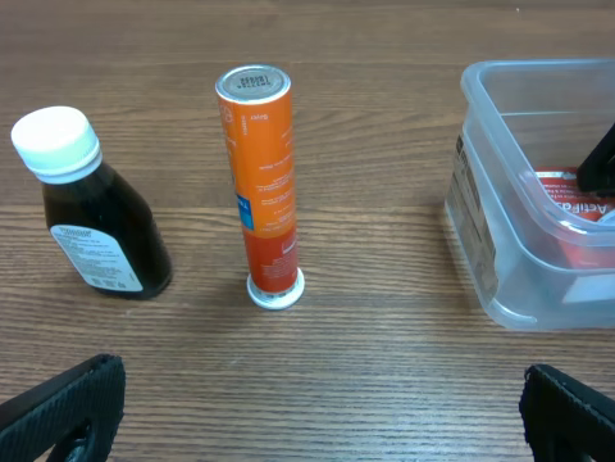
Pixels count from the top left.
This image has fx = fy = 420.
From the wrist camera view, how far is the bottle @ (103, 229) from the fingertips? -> about 6.0 in
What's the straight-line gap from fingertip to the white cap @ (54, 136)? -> about 5.9 in
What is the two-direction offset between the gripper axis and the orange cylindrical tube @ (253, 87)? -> left by 1.0 in, then up by 2.1 in
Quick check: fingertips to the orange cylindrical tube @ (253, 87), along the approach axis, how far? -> about 3.4 in
